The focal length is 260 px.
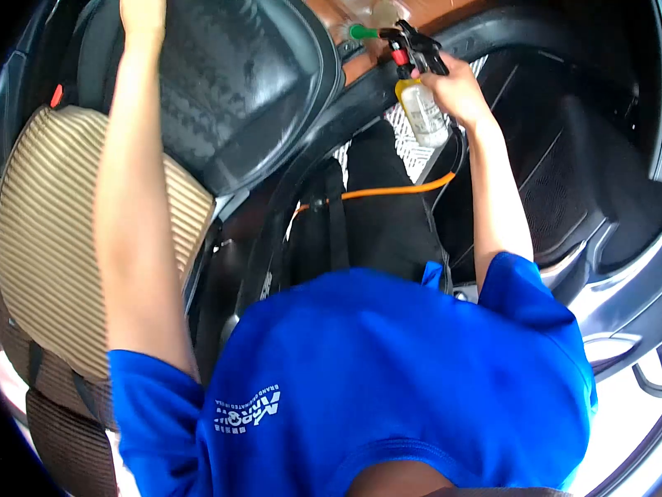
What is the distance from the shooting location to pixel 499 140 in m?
0.237

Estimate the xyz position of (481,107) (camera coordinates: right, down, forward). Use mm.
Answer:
(177, -168, 230)

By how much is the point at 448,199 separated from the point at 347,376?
539mm

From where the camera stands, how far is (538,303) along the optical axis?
15.9 centimetres

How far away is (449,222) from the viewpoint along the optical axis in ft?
1.938

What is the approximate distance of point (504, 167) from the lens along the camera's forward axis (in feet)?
0.801

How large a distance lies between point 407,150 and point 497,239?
39.62 inches

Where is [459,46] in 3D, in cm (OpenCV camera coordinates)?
(28.4, -46.3, 38.9)

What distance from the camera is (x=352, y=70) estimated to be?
0.462 m

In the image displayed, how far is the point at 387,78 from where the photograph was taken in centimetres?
50.9

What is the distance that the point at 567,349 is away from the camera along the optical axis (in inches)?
4.38

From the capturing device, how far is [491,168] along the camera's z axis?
244 mm

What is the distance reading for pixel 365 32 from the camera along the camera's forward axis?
0.367 m

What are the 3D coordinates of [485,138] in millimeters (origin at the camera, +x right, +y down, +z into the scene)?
(178, -127, 236)
